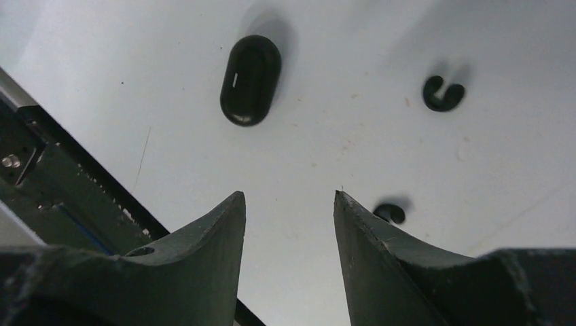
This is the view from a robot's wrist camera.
Tell me how far into the scene the spot at (350,220) sits, measured from the camera.
A) 2 inches
B) 3 inches
C) 1 inch
D) 4 inches
=> D
I'm wondering how far the spot at (341,87) is from the spot at (350,220).
=> 5 inches
What's the z-distance of the spot at (482,232) from the camera?
A) 6 inches
B) 9 inches
=> B
